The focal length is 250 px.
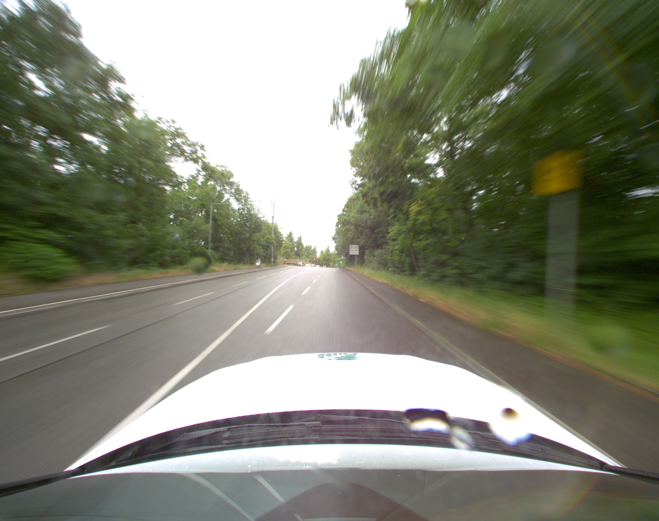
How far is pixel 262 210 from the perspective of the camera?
48697 millimetres

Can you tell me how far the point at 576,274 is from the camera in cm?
542

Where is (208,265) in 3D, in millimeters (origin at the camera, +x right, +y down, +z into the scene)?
(-15401, 791, 30165)

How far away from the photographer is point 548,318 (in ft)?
14.8

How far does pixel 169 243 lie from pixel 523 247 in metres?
25.5

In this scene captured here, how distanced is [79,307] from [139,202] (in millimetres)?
12461

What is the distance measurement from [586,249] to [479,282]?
3858mm

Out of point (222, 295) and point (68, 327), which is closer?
point (68, 327)

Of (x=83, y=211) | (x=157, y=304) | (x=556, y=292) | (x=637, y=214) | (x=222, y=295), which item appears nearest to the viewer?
(x=637, y=214)

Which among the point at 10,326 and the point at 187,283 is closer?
the point at 10,326

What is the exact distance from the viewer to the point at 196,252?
95.2ft

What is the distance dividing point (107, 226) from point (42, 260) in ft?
14.6

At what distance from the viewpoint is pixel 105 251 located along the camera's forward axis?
52.0ft

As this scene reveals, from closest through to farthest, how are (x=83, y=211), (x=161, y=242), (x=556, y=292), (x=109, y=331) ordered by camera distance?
1. (x=109, y=331)
2. (x=556, y=292)
3. (x=83, y=211)
4. (x=161, y=242)

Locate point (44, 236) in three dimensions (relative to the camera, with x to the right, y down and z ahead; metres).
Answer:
(-13.62, -1.05, 11.59)

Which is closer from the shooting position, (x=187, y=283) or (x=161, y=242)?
(x=187, y=283)

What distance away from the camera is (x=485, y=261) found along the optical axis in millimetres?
8024

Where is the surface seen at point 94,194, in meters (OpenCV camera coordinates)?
(-13.13, -3.47, 13.51)

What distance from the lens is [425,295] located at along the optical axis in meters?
8.85

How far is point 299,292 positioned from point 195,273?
1591 centimetres

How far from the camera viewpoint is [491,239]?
25.0 feet

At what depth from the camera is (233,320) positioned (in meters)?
6.16

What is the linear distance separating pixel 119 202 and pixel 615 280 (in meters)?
23.6
